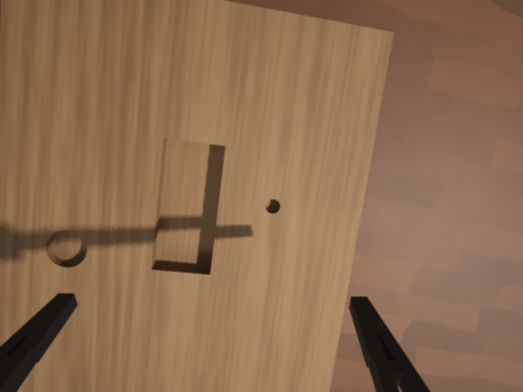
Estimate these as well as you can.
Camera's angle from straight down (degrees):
11
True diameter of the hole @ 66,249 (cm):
1.6
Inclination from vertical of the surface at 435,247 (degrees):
90
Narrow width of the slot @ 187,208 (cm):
2.5
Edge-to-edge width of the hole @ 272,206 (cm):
0.6
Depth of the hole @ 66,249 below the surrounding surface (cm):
0.5
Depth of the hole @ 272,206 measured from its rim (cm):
0.5
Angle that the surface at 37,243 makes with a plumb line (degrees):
90
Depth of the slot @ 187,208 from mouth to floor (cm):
0.9
